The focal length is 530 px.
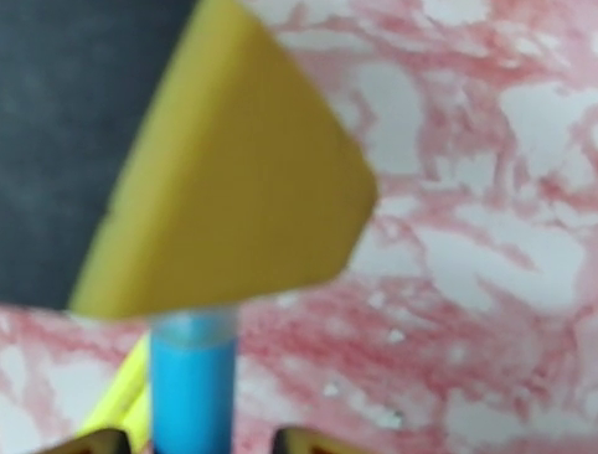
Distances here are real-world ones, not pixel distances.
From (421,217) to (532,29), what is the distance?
159mm

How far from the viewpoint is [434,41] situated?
0.975 feet

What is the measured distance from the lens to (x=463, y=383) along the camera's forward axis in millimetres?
211

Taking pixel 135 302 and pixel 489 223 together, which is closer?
pixel 135 302

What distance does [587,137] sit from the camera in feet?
0.825

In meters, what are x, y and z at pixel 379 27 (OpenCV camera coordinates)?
(0.054, -0.124, 0.309)

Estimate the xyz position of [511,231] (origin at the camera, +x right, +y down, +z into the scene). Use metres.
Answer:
(0.106, 0.003, 0.237)

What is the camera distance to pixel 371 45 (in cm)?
30.3

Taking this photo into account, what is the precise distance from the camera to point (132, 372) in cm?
22.0

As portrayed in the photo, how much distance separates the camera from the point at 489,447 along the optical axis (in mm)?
196

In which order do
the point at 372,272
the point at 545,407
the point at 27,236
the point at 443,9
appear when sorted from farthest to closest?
the point at 443,9, the point at 372,272, the point at 545,407, the point at 27,236

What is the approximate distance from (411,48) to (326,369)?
193mm

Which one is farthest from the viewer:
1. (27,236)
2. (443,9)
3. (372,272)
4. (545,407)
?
(443,9)

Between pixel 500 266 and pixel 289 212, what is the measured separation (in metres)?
0.201

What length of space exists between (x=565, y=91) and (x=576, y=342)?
146mm

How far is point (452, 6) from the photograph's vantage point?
12.15 inches

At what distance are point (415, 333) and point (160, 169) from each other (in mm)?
198

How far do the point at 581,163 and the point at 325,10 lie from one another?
0.627 ft

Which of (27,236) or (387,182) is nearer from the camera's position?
(27,236)

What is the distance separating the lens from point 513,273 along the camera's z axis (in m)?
0.228

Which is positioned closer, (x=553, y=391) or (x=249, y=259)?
(x=249, y=259)

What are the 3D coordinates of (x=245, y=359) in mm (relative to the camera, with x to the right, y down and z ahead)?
(-24, 60, 231)

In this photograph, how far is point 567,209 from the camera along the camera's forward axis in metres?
0.236
